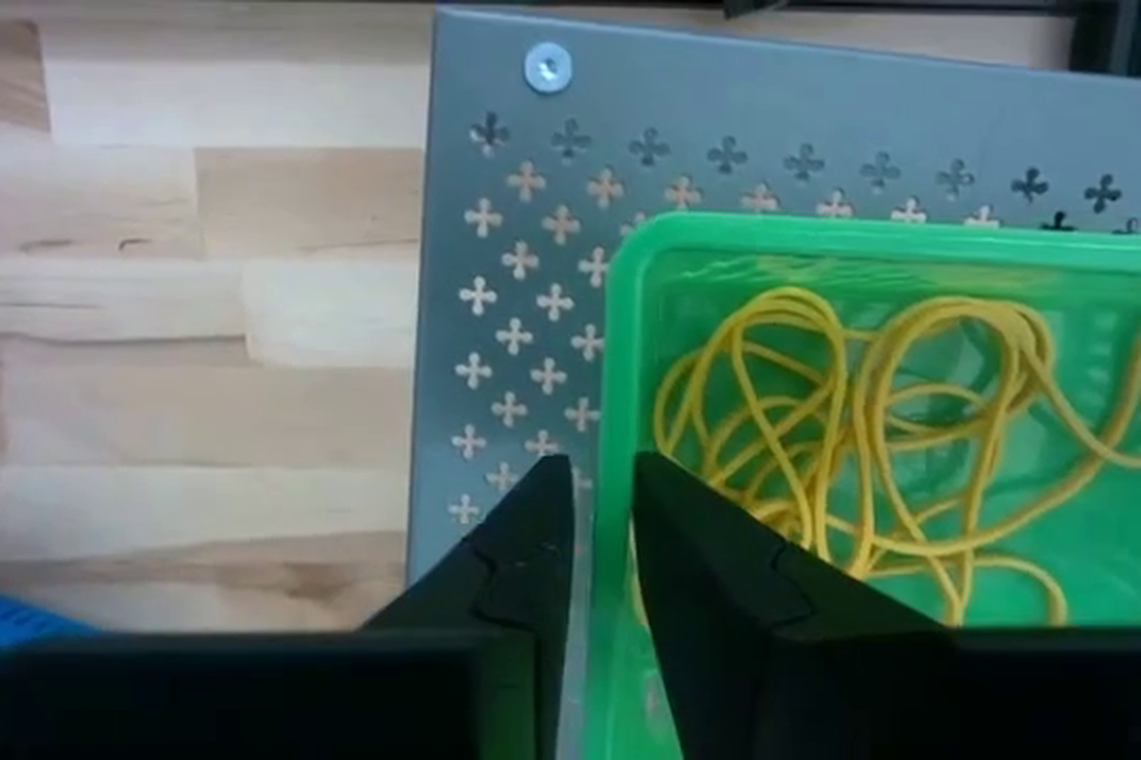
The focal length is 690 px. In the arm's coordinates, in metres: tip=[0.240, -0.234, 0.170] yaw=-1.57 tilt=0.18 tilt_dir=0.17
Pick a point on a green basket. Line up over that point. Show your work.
Green basket: at (1133, 558)
Going straight down, the gripper lands at: (617, 494)
Error right in the image ≈ 0.117 m
Error up in the image ≈ -0.029 m
Image right, in the arm's axes = (cos(yaw), sin(yaw)) = (cos(-1.57), sin(-1.57)) = (0.001, -1.000)
Image up, in the arm's axes = (-sin(yaw), cos(yaw)) = (1.000, 0.001)
Move = error right × image right + error up × image up = 0.117 × (0.001, -1.000) + (-0.029) × (1.000, 0.001) = (-0.029, -0.117) m
New position = tip + move = (0.240, -0.234) + (-0.029, -0.117) = (0.211, -0.351) m
Distance to move = √((-0.029)² + (-0.117)²) = 0.121 m
Lined up to begin with (within 0.02 m)? 0.121 ≥ 0.02, so no
